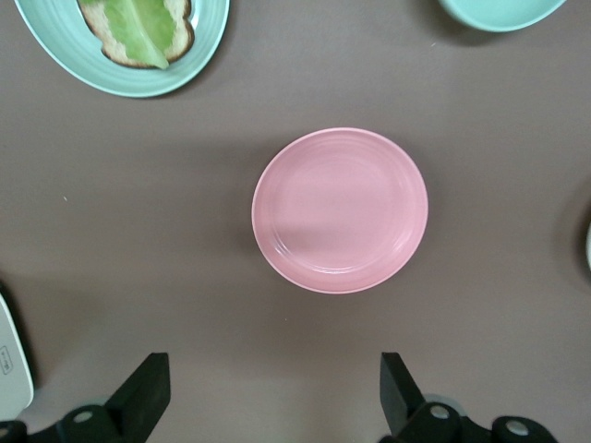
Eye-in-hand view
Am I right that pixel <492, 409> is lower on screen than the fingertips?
yes
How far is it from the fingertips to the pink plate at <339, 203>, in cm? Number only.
27.9
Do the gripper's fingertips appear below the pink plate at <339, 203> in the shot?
yes
